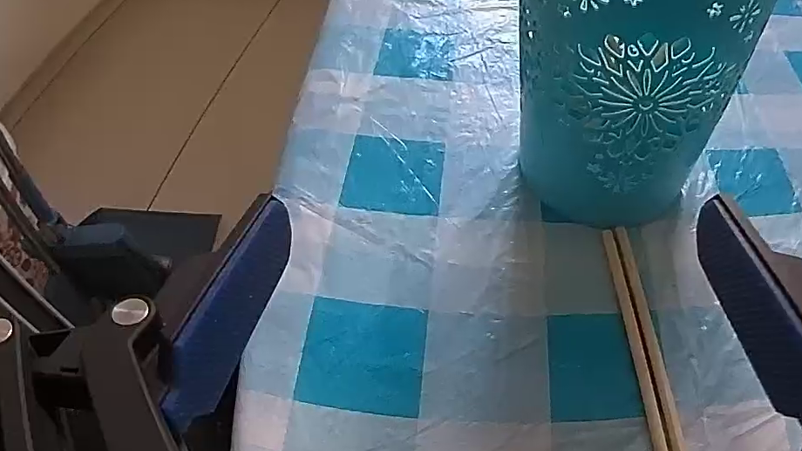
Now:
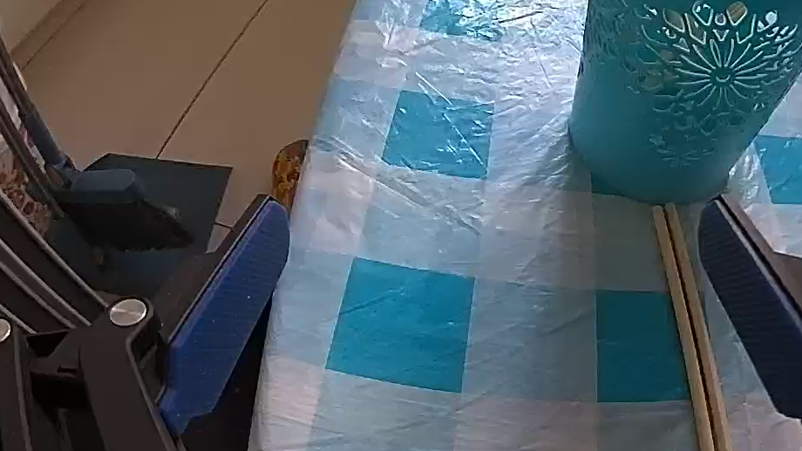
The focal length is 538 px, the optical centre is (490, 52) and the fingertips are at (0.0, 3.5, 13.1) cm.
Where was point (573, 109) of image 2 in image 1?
[519, 142]
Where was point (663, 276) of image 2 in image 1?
[615, 298]
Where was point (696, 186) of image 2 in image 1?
[643, 208]
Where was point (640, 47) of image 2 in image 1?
[563, 82]
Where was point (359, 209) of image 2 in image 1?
[319, 252]
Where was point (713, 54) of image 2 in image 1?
[632, 84]
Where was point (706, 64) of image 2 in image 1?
[627, 94]
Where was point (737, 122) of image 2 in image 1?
[672, 145]
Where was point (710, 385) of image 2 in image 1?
[665, 401]
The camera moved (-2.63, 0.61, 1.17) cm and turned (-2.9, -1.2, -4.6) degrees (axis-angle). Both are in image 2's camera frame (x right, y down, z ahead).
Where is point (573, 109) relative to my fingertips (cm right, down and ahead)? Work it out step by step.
Same point in image 1: (519, 142)
Lens distortion: small
Corrected for the turn = (519, 142) rotated by (2.9, 1.2, 4.6) degrees = (524, 117)
Shift in x = 524 - 573 = -49 px
Pixels from centre = 524 - 490 = 34 px
Depth = (focal length · move right - pixels from centre · move ahead) / shift = (538 · (-2.63) - 34 · 1.17) / (-49) = (-1414.94 - 39.78) / (-49) = -1454.72 / (-49) = 29.7 cm
Right of the camera = (x - centre x) · depth / focal length = (573 - 490) · 29.7 / 538 = 4.6 cm
Down from the camera = (y - centre y) · depth / focal length = (109 - 52) · 29.7 / 538 = 3.1 cm
Offset = (right, down, depth) - fingertips = (4.6, 3.1, 29.7) - (0.0, 3.5, 13.1) = (4.6, -0.4, 16.6) cm
Would the fingertips close on that exact spot? no
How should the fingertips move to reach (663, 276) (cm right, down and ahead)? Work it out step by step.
Same point in image 1: (615, 298)
Lens distortion: too large to triangulate
Depth by eye ≈ 23.4 cm
Right of the camera ≈ 8.4 cm
Down from the camera ≈ 10.8 cm
Offset = (right, down, depth) - fingertips = (8.4, 10.8, 23.4) - (0.0, 3.5, 13.1) = (8.4, 7.3, 10.3) cm
Would the fingertips close on that exact spot? no
